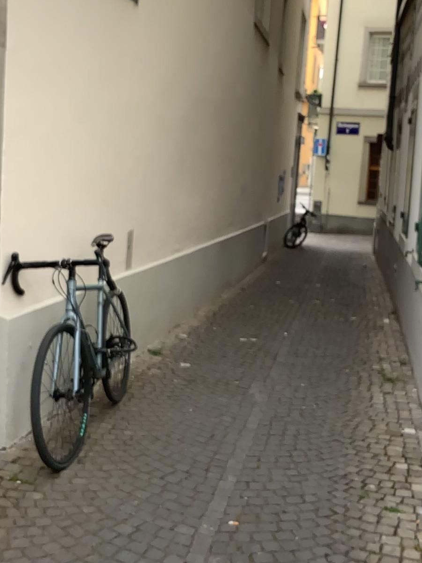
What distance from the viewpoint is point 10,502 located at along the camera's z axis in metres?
3.14

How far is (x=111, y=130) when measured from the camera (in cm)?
472

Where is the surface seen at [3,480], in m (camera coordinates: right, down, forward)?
(-0.90, 0.87, 3.32)

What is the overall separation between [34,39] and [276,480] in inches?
96.7

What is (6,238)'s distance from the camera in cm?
357

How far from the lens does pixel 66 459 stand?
3.63 metres

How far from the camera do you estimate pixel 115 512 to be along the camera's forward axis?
319cm

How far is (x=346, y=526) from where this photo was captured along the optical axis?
125 inches

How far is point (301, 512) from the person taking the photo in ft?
10.9

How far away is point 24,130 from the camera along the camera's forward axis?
3629 mm

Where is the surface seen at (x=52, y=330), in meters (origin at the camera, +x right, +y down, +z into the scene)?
(-0.82, 0.25, 3.93)

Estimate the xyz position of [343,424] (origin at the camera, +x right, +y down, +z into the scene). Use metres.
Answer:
(0.78, 0.84, 4.47)

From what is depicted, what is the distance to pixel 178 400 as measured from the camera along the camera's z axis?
4793 millimetres
